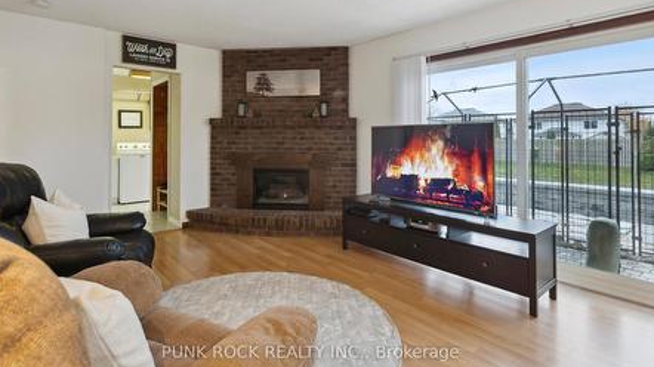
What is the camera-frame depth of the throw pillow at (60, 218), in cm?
197.8
